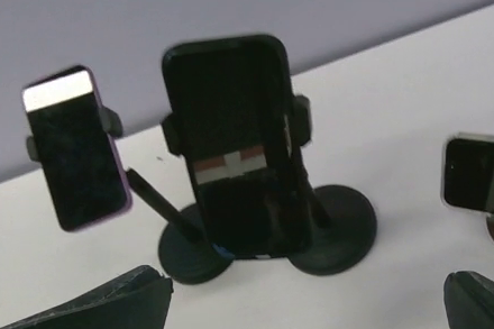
> To grab the phone stand seen at column 341, row 207, should the gripper move toward the right or left side of the image?
Right.
> Sliding the phone stand seen at column 341, row 207 straight sideways out of the frame, which way is the shorter trip, left or right?
Right.
> To bring the dark phone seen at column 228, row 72 within the gripper's grasp, should the gripper travel toward the camera image's right side?
No.
> Would moving the gripper right in the camera's view bring it closer to the dark phone?
No.
